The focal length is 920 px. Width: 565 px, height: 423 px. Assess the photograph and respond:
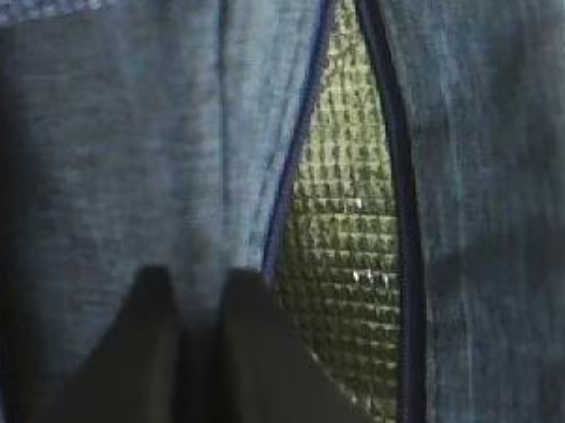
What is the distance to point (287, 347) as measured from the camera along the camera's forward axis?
0.322 feet

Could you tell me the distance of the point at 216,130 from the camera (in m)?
0.117

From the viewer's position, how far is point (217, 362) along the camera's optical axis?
0.102 metres

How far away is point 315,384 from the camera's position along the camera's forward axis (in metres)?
0.092

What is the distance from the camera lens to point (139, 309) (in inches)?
4.06

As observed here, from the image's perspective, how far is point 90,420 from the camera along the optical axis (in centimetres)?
8.1

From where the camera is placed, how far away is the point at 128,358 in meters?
0.093

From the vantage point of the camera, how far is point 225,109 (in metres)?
0.118

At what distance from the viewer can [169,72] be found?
117mm

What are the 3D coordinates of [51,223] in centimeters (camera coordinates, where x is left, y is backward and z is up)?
(3.3, -13.0, -0.2)
